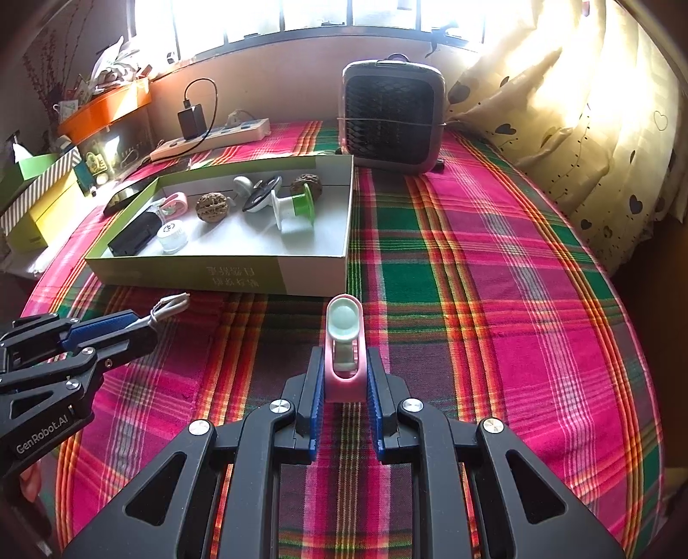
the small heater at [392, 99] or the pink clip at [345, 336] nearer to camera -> pink clip
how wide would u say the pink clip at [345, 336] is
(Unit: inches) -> 0.7
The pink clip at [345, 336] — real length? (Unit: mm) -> 49
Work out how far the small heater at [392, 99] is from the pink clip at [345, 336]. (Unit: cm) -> 24.2
